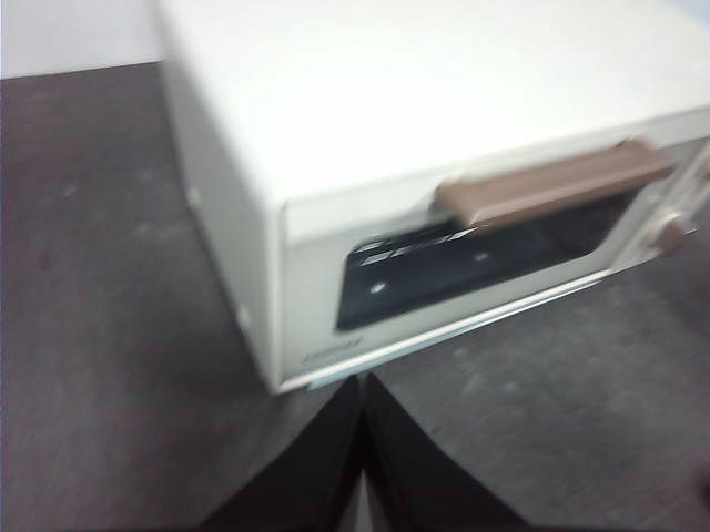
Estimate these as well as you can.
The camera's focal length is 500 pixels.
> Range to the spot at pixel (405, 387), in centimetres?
37.4 centimetres
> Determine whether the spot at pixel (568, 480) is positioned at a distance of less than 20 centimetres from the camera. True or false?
false
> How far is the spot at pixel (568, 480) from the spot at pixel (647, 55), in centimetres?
28.0 centimetres
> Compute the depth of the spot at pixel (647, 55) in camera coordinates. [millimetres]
310 millimetres
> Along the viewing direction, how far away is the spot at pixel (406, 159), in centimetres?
21.4 centimetres
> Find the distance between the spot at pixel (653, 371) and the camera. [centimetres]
41.5 centimetres
